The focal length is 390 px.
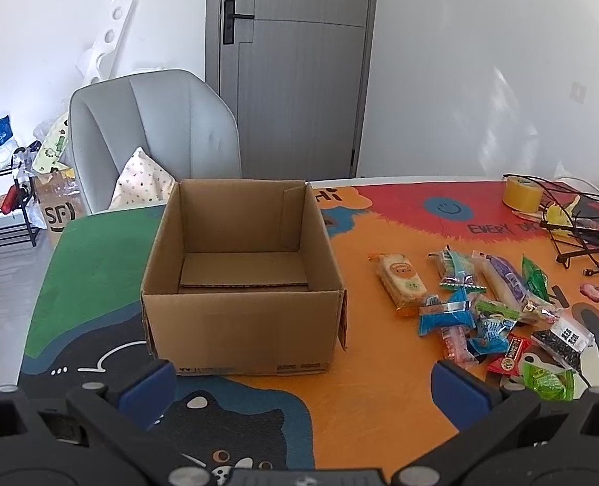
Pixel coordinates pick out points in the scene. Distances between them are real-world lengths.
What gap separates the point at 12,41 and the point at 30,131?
1.675 ft

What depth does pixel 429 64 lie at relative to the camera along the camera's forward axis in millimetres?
1517

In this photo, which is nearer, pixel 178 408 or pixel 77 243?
pixel 178 408

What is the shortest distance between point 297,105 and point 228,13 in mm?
640

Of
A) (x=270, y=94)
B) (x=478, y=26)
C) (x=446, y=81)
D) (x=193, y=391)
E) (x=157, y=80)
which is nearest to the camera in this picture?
(x=193, y=391)

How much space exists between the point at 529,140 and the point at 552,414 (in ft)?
4.154

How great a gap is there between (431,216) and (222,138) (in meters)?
0.639

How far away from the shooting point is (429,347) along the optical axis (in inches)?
15.08

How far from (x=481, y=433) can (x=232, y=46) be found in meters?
2.045

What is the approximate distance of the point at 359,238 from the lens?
0.561m

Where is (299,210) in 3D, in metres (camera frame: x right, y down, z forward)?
(0.000, -0.039, 0.474)

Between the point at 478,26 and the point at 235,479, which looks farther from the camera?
the point at 478,26

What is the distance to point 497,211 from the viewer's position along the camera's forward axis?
680mm

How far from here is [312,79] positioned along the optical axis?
2012 mm

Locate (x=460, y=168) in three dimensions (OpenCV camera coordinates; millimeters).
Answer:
(632, -301, 1439)

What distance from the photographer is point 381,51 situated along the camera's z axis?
6.161 feet

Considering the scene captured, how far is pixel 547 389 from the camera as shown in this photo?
0.999ft

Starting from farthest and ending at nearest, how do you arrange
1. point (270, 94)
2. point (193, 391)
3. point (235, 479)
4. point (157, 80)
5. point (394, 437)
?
point (270, 94)
point (157, 80)
point (193, 391)
point (394, 437)
point (235, 479)

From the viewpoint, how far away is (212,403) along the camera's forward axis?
313mm

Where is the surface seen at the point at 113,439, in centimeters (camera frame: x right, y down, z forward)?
(-3.7, 3.8, 6.5)

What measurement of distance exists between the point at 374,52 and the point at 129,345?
204.7cm

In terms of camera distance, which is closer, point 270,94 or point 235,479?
point 235,479

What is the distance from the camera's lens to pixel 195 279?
0.440 metres
